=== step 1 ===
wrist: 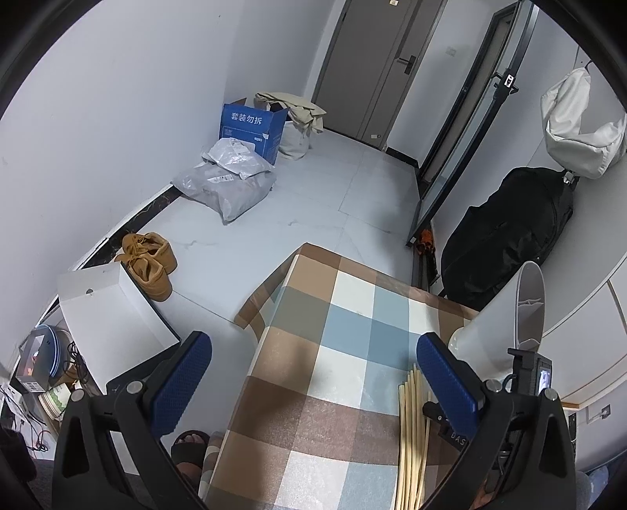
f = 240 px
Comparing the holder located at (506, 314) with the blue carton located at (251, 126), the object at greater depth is the blue carton.
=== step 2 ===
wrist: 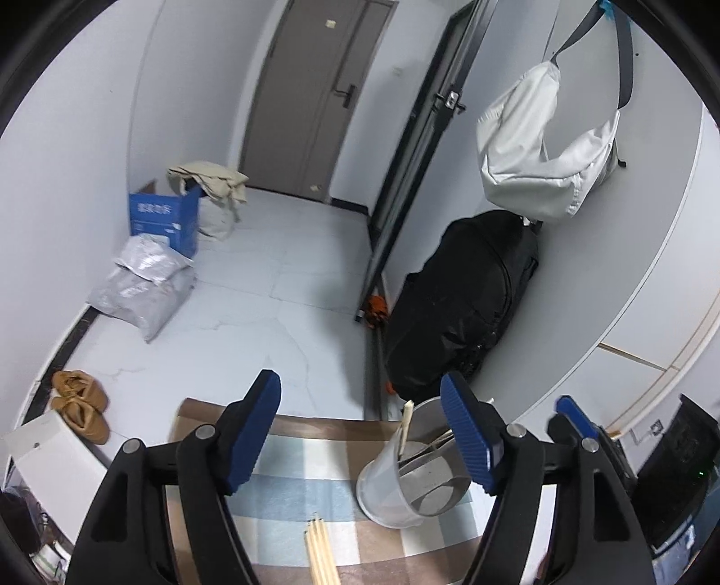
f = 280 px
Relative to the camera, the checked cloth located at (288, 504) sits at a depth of 27.6 cm.
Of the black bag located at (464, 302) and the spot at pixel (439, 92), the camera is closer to the black bag located at (464, 302).
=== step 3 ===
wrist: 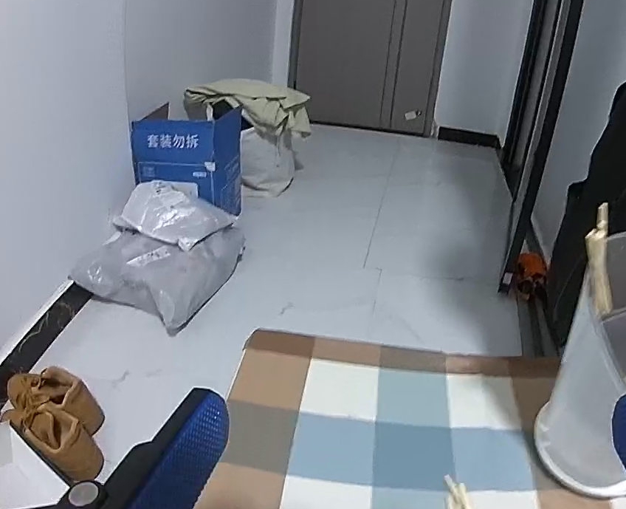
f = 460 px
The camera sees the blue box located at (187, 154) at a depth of 126.4 cm.
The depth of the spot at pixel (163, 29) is 130.5 cm.
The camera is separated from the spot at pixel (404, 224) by 155.8 cm.
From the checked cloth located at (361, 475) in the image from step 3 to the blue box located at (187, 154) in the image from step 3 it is 113.2 cm.
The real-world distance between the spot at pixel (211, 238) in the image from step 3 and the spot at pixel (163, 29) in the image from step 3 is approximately 72.5 cm.
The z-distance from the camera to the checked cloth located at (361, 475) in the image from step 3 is 30.2 cm.
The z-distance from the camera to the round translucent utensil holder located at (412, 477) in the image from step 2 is 25.8 cm.
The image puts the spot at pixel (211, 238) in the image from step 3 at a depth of 120.4 cm.
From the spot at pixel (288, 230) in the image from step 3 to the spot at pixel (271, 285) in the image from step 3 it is 30.5 cm.
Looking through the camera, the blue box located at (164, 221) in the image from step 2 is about 91.2 cm away.
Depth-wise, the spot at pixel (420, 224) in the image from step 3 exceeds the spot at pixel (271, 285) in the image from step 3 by 31.7 cm.
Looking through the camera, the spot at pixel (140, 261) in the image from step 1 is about 60.9 cm away.
